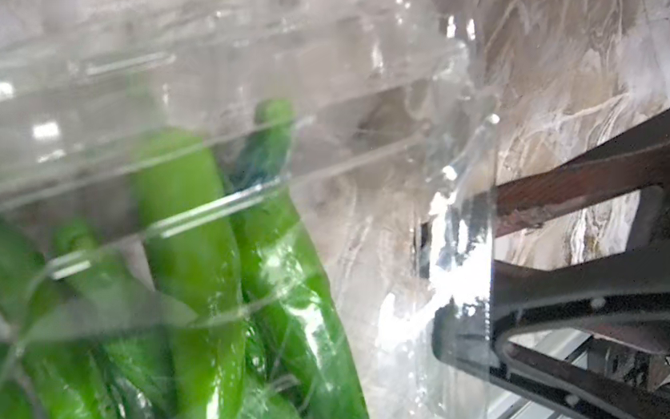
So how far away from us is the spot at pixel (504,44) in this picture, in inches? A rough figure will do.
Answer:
9 inches
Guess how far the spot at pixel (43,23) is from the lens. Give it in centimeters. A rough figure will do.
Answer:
12 centimeters
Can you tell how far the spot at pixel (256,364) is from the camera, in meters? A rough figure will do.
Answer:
0.13 meters
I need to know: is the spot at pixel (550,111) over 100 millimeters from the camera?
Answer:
yep
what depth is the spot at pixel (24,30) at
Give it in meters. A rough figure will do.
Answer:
0.11 meters
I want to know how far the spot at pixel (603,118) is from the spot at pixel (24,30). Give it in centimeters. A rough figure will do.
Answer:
27 centimeters
